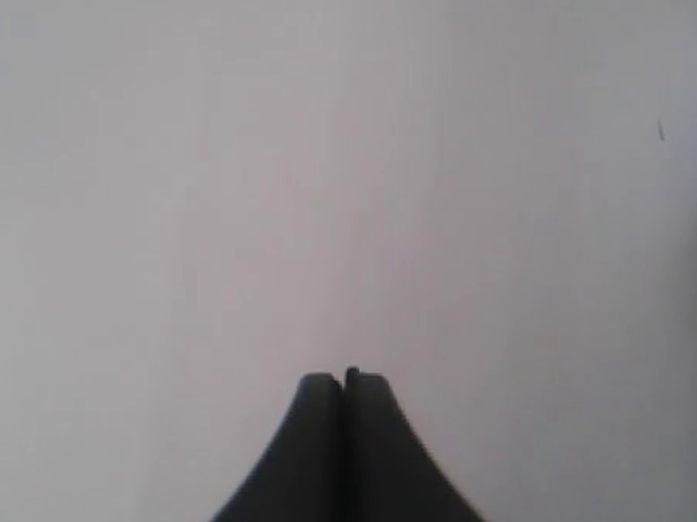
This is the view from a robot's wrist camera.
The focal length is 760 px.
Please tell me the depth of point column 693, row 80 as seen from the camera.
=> I'd estimate 30.4 cm.
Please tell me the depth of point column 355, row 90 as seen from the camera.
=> I'd estimate 26.9 cm.
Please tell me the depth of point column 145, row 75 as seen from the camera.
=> I'd estimate 25.2 cm.
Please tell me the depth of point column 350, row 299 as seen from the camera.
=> I'd estimate 25.4 cm.
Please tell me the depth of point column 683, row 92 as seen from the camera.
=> I'd estimate 30.1 cm.
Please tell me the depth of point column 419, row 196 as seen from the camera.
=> I'd estimate 26.7 cm.
